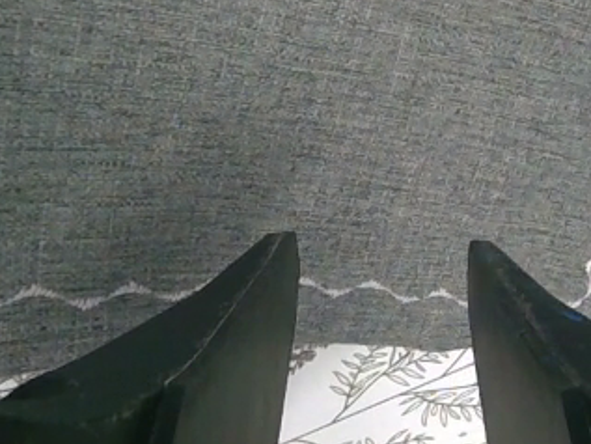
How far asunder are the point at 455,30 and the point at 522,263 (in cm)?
7.8

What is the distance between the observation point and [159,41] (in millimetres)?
175

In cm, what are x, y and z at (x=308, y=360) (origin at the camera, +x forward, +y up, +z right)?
(23.5, -4.3, 0.5)

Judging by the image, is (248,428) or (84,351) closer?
(248,428)

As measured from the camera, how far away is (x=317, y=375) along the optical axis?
23.9 centimetres

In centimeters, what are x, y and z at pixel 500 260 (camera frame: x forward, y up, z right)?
(12.6, -0.7, 3.6)

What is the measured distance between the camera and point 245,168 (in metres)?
0.195

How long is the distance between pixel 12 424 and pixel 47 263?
15.7 centimetres

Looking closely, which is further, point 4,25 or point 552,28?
point 552,28

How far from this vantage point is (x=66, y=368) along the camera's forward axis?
0.288 ft

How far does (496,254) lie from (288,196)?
0.281 ft

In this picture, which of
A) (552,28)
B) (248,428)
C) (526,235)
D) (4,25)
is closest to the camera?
(248,428)

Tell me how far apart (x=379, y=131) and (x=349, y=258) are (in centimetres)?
4.0

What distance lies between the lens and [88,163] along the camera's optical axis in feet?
0.614

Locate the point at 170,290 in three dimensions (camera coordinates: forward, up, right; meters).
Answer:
(0.205, -0.018, -0.033)

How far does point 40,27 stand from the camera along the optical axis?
0.171 m

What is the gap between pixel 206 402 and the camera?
0.081m

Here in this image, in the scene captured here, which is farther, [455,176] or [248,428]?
[455,176]

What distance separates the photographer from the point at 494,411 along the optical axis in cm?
10.9

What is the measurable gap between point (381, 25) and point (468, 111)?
0.121 feet

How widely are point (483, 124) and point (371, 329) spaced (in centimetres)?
7.2

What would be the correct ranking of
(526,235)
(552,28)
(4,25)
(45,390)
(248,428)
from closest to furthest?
(45,390)
(248,428)
(4,25)
(552,28)
(526,235)

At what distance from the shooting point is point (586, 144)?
21.2cm
